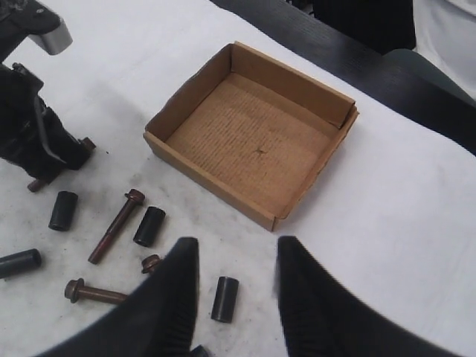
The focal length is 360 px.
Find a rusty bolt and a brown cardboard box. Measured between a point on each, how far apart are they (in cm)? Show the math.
Rusty bolt: at (76, 290), depth ~ 30.4 cm
Brown cardboard box: at (251, 128), depth ~ 39.8 cm
Gap in the image plane ~ 20.6 cm
Depth gap = 39.8 - 30.4 = 9.4 cm
Straight-line distance = sqrt(gap in the image plane**2 + depth gap**2) = sqrt(20.6**2 + 9.4**2) = 22.6 cm
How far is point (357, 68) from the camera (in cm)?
44.4
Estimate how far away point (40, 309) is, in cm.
30.9
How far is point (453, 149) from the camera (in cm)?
38.8
